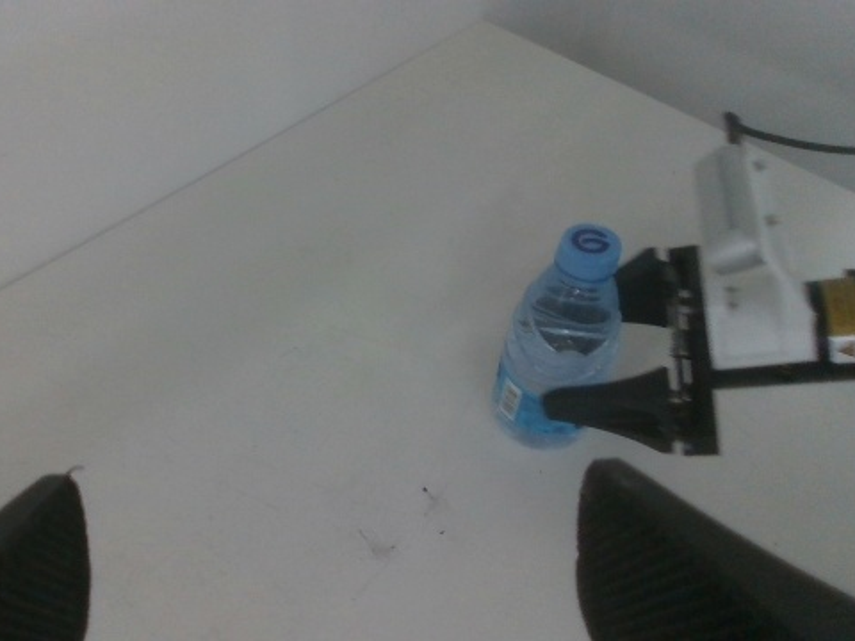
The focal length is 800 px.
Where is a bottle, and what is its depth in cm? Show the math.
Position in the image: (560, 349)
Edges: (514, 319), (617, 352)
Span in pixels = √((617 − 514)² + (352 − 319)²) = 108 px
True span ≈ 5.9 cm
Distance = focal length × true span ÷ span in pixels = 800 × 5.9 ÷ 108 = 43.7 cm
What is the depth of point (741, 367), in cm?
40.9
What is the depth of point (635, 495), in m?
0.102
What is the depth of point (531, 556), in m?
0.489
